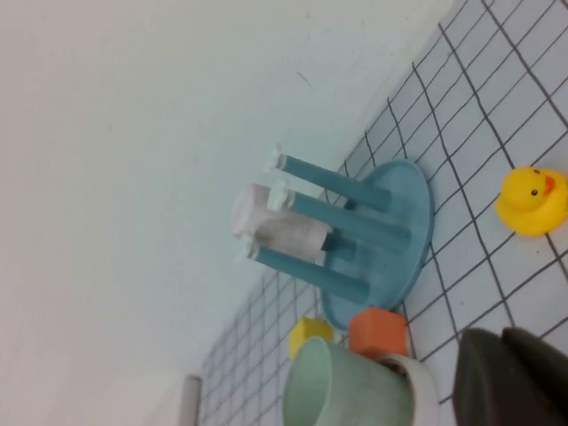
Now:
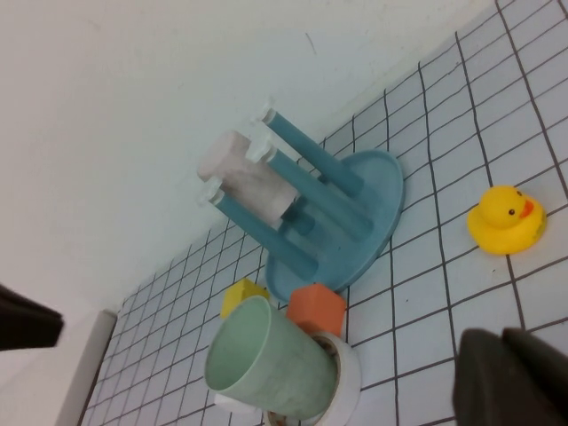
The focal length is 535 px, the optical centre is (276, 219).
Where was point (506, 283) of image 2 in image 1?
[552, 262]
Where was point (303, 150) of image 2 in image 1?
[324, 182]
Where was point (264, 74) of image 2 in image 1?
[270, 119]
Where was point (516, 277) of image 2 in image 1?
[560, 253]
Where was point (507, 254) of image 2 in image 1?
[545, 232]
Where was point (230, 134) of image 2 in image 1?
[250, 189]
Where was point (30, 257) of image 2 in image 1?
[108, 346]
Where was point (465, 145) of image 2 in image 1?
[477, 133]
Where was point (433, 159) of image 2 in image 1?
[450, 154]
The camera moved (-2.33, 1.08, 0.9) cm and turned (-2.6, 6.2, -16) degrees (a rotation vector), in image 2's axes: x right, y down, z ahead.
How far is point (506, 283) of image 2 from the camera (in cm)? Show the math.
In image 1: (552, 262)
Lens distortion: small
Corrected for the turn = (552, 262) rotated by (2.6, -6.2, 16) degrees = (464, 299)
Disparity in x = 464 - 506 = -42 px
Pixels from centre = 464 - 276 = 188 px
Depth = (focal length · move right - pixels from centre · move ahead) / disparity = (535 · (-2.33) - 188 · 0.9) / (-42) = (-1246.55 - 169.2) / (-42) = -1415.75 / (-42) = 33.7 cm
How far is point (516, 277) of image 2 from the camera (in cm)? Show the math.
In image 1: (560, 253)
Lens distortion: small
Corrected for the turn = (560, 253) rotated by (2.6, -6.2, 16) degrees = (473, 293)
Disparity in x = 473 - 516 = -43 px
Pixels from centre = 473 - 276 = 197 px
Depth = (focal length · move right - pixels from centre · move ahead) / disparity = (535 · (-2.33) - 197 · 0.9) / (-43) = (-1246.55 - 177.3) / (-43) = -1423.85 / (-43) = 33.1 cm
